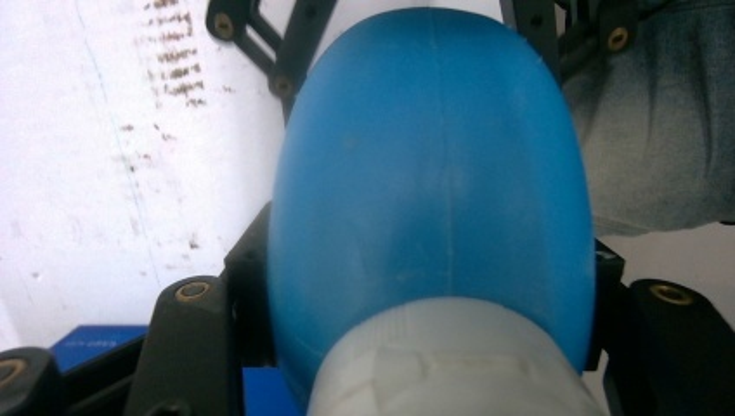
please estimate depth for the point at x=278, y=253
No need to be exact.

8 centimetres.

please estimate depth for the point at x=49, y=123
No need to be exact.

28 centimetres.

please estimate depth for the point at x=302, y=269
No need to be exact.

7 centimetres.

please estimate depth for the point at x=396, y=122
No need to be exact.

7 centimetres.

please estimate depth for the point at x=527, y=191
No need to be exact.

7 centimetres.

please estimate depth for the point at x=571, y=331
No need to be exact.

7 centimetres.

